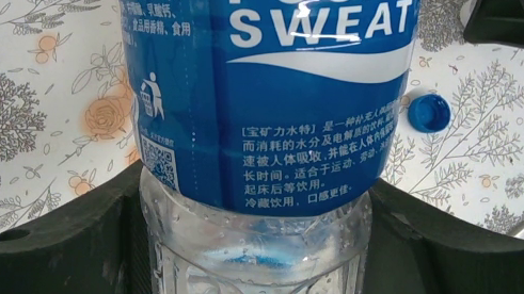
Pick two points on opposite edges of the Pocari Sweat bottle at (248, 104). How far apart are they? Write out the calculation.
True size ≈ 5.2 cm
Edge pixels: (135, 104), (398, 104)
Size in pixels = 398 − 135 = 263 px
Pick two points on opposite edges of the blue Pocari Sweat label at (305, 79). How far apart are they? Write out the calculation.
True size ≈ 5.3 cm
Edge pixels: (130, 81), (404, 79)
Size in pixels = √((404 − 130)² + (81 − 79)²) = 274 px
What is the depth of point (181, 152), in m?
0.076
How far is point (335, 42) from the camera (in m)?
0.068
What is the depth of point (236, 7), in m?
0.064
